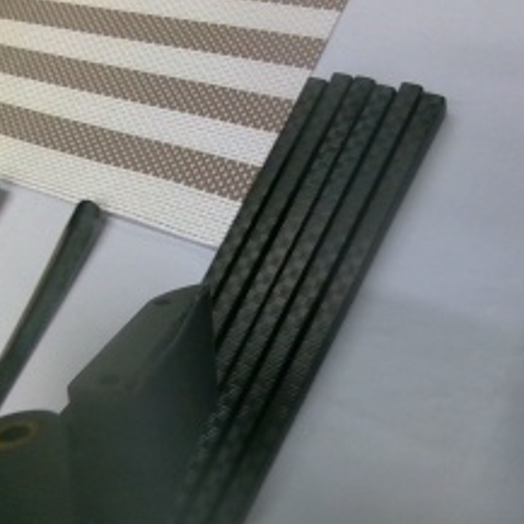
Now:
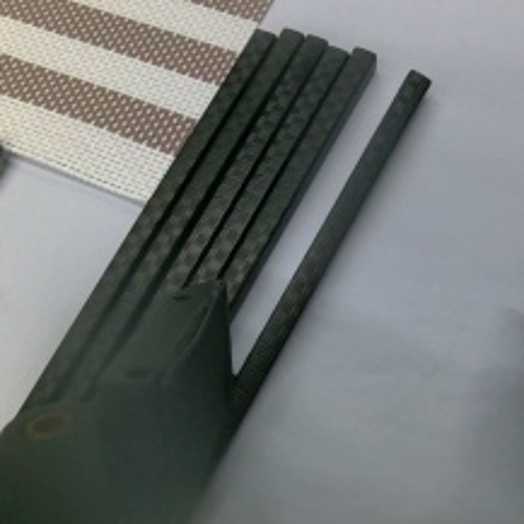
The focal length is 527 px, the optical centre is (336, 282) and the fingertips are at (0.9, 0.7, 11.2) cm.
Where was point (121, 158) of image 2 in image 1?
[196, 208]
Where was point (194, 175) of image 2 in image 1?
[259, 218]
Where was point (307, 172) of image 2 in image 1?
[363, 207]
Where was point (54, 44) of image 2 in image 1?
[139, 113]
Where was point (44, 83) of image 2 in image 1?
[132, 148]
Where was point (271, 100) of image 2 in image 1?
[324, 142]
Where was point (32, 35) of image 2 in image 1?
[121, 107]
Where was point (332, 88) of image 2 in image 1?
[381, 124]
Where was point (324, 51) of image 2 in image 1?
[372, 90]
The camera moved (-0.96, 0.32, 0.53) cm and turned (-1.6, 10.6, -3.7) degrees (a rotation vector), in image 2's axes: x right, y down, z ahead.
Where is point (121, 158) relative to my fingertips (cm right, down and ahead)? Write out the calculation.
Match in image 1: (196, 208)
Lens distortion: small
With the camera's turn undone = (196, 208) rotated by (1.6, -10.6, 3.7) degrees = (90, 174)
Disparity in x = 90 - 121 = -31 px
Pixels from centre = 90 - 336 = -246 px
Depth = (focal length * move right - pixels from centre * move ahead) / disparity = (527 * (-0.96) - (-246) * 0.53) / (-31) = (-505.92 - (-130.38)) / (-31) = -375.54 / (-31) = 12.1 cm
Right of the camera = (x - centre x) * depth / focal length = (121 - 336) * 12.1 / 527 = -4.9 cm
Down from the camera = (y - centre y) * depth / focal length = (158 - 282) * 12.1 / 527 = -2.8 cm
From the fingertips = (right, down, depth) - fingertips = (-4.9, -2.8, 12.1) - (0.9, 0.7, 11.2) = (-5.8, -3.5, 0.9) cm
Between the fingers? no
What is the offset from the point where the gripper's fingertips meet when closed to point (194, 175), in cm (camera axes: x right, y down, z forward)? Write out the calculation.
Match in image 1: (259, 218)
Lens distortion: small
With the camera's turn undone = (259, 218) rotated by (1.6, -10.6, 3.7) degrees = (160, 191)
Disparity in x = 160 - 194 = -34 px
Pixels from centre = 160 - 336 = -176 px
Depth = (focal length * move right - pixels from centre * move ahead) / disparity = (527 * (-0.96) - (-176) * 0.53) / (-34) = (-505.92 - (-93.28)) / (-34) = -412.64 / (-34) = 12.1 cm
Right of the camera = (x - centre x) * depth / focal length = (194 - 336) * 12.1 / 527 = -3.3 cm
Down from the camera = (y - centre y) * depth / focal length = (175 - 282) * 12.1 / 527 = -2.5 cm
From the fingertips = (right, down, depth) - fingertips = (-3.3, -2.5, 12.1) - (0.9, 0.7, 11.2) = (-4.2, -3.2, 0.9) cm
Between the fingers? no
